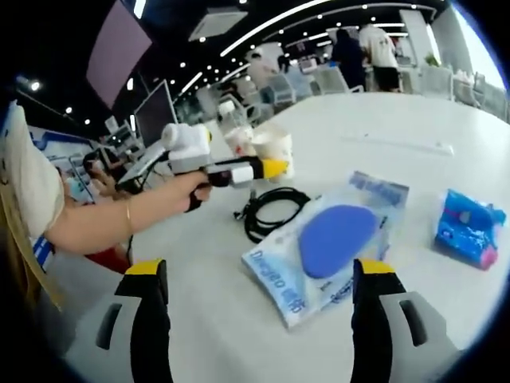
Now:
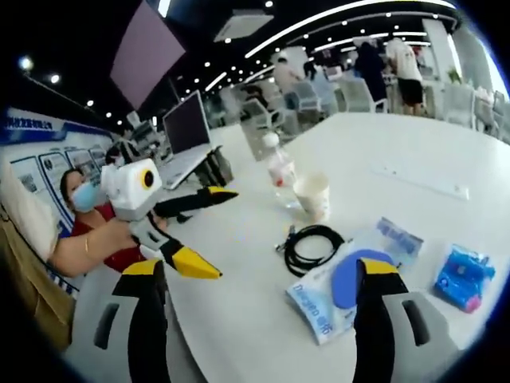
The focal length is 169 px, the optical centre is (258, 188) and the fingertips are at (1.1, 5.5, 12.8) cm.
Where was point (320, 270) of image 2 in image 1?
[283, 232]
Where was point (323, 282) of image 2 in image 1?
[288, 246]
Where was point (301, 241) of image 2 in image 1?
[263, 206]
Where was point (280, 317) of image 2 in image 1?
[238, 291]
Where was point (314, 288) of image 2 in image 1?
[276, 254]
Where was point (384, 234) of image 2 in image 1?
[360, 188]
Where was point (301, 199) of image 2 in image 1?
[257, 147]
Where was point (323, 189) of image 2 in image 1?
[284, 136]
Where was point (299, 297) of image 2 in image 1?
[257, 265]
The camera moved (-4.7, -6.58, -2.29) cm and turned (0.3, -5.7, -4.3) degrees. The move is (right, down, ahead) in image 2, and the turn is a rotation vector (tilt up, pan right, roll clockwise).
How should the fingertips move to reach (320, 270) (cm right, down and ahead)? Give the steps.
Same point in image 1: (283, 232)
Lens distortion: too large to triangulate
Estimated depth ≈ 22.4 cm
Right of the camera ≈ 9.5 cm
Down from the camera ≈ 12.5 cm
Offset = (right, down, depth) − fingertips = (9.5, 12.5, 22.4) − (1.1, 5.5, 12.8) = (8.4, 7.0, 9.6) cm
If I closed now, would that point be between the fingertips? no
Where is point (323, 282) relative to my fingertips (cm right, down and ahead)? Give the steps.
Same point in image 1: (288, 246)
Lens distortion: too large to triangulate
Estimated depth ≈ 21.1 cm
Right of the camera ≈ 9.6 cm
Down from the camera ≈ 14.0 cm
Offset = (right, down, depth) − fingertips = (9.6, 14.0, 21.1) − (1.1, 5.5, 12.8) = (8.5, 8.5, 8.3) cm
If I closed now, would that point be between the fingertips? no
